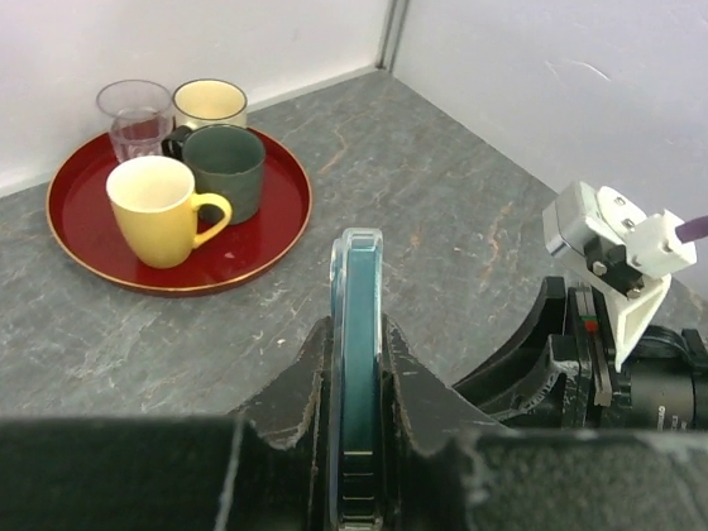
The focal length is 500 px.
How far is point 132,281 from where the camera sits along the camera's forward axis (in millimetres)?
538

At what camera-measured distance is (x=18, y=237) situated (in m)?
0.56

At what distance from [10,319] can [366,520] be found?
0.52 m

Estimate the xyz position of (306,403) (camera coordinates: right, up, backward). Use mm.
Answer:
(-8, -24, -85)

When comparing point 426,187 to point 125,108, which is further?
point 426,187

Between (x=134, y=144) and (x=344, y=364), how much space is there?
0.59 metres

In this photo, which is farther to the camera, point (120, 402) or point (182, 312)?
point (182, 312)

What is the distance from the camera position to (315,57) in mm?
836

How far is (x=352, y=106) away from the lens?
82.1 cm

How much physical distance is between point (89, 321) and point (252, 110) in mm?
414

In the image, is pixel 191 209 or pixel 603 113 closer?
pixel 191 209

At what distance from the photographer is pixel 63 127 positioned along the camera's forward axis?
621 mm

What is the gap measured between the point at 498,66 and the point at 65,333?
713 mm

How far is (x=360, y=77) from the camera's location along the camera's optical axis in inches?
34.81

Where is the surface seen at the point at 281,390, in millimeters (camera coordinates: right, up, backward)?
(-14, -23, -93)

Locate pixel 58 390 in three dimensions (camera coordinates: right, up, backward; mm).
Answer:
(-271, -114, -456)

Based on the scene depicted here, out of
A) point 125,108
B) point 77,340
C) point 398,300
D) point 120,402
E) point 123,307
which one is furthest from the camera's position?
point 125,108

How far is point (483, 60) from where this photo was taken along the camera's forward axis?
804 millimetres

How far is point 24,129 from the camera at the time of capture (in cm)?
59.1

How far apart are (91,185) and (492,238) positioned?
1.707 ft

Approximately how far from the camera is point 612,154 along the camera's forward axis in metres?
0.71

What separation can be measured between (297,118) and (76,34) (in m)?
0.31

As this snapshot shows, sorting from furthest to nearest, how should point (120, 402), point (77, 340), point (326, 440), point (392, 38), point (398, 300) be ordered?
point (392, 38)
point (398, 300)
point (77, 340)
point (120, 402)
point (326, 440)
